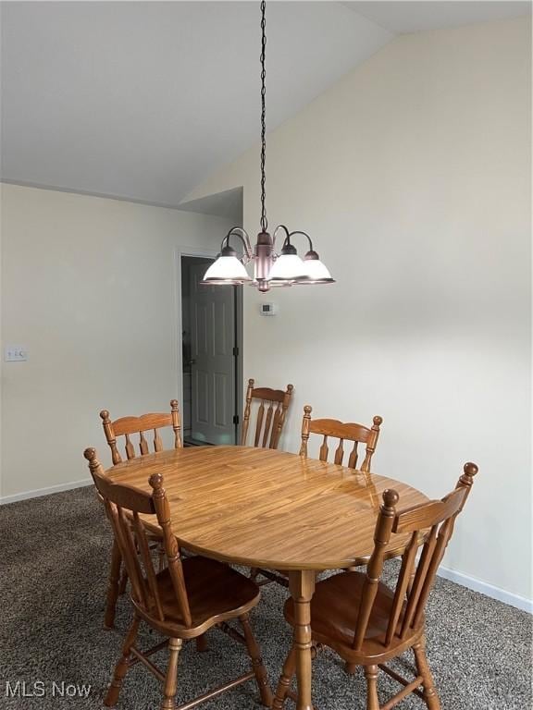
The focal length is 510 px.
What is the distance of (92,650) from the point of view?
2.19 m

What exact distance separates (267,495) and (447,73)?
7.80 feet

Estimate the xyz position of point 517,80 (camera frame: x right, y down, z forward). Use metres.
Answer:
(1.21, -1.33, 2.46)

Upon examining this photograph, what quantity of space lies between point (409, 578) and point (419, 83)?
8.51ft

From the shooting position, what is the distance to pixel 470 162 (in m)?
2.66

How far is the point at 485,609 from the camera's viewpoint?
2.54 metres

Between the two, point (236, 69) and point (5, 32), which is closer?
point (5, 32)

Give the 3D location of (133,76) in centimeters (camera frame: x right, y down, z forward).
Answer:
(-76, -160, 293)

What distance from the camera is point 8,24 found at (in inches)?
96.1

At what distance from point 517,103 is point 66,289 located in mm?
3330

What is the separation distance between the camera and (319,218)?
3.41 meters

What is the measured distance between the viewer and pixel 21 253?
3.84 metres

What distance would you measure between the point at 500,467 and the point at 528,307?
83 centimetres

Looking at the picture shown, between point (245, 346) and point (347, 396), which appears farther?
point (245, 346)

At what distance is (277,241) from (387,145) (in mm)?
1049

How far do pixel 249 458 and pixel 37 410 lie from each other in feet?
7.25

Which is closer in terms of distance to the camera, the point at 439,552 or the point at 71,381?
the point at 439,552

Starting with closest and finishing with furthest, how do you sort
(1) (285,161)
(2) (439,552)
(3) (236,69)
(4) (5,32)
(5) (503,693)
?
1. (2) (439,552)
2. (5) (503,693)
3. (4) (5,32)
4. (3) (236,69)
5. (1) (285,161)

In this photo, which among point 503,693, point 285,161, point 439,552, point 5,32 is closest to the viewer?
point 439,552

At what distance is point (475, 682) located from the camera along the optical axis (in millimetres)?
2012

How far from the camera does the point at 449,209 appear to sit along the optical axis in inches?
108

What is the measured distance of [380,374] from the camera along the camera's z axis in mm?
3111

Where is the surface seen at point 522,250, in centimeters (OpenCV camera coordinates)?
(125, -51, 249)
